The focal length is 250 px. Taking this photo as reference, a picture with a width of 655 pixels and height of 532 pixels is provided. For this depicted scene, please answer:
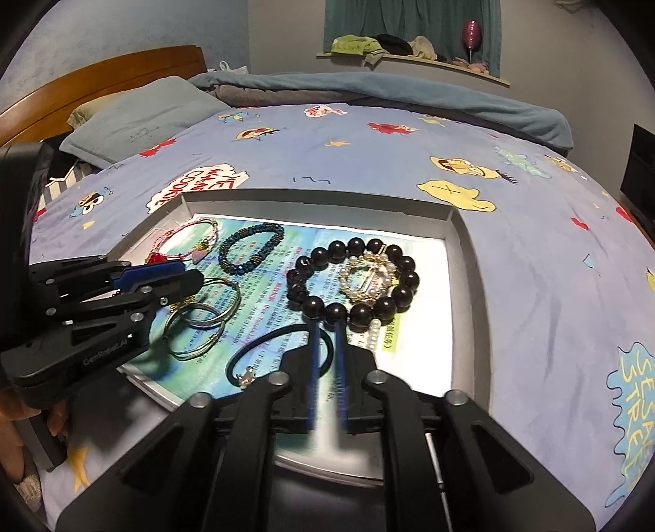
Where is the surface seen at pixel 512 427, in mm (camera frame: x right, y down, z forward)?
(100, 84, 84)

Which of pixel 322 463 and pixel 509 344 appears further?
pixel 509 344

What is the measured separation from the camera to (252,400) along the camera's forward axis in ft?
0.218

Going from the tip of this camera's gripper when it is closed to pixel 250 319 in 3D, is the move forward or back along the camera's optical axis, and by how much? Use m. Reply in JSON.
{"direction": "forward", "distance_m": 0.029}

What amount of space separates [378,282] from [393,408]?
0.359 ft

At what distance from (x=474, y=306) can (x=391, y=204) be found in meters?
0.113

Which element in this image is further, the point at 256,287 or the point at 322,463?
the point at 256,287

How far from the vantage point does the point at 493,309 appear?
0.474ft

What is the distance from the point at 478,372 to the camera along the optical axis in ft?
0.300

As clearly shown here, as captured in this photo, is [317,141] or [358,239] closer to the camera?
[358,239]

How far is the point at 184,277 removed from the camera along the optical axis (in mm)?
145

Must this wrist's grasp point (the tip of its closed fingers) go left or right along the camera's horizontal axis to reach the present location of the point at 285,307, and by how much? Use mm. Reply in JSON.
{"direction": "left", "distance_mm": 27}

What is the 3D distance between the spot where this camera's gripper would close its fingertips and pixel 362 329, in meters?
0.029

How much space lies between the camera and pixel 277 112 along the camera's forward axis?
74.9cm

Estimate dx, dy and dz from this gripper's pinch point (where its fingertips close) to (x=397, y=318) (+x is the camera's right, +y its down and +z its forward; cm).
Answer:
(4.4, -0.6, 2.0)

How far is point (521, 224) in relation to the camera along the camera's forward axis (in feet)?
0.724

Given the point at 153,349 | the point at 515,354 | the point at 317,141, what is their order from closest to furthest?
the point at 515,354 → the point at 153,349 → the point at 317,141

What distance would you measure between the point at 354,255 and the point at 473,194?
20.7 centimetres

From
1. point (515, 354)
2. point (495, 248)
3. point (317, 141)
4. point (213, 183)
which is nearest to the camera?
point (515, 354)

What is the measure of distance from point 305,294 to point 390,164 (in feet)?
0.935

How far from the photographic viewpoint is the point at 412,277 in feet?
0.518

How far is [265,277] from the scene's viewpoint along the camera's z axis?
18.7 cm

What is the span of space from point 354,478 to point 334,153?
0.432m

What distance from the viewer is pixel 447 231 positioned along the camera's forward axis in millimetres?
190

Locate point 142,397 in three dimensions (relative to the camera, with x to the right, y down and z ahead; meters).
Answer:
(-0.113, 0.080, 0.110)

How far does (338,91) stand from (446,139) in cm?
58.9

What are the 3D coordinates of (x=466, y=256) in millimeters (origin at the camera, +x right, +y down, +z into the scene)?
(94, -8, 148)
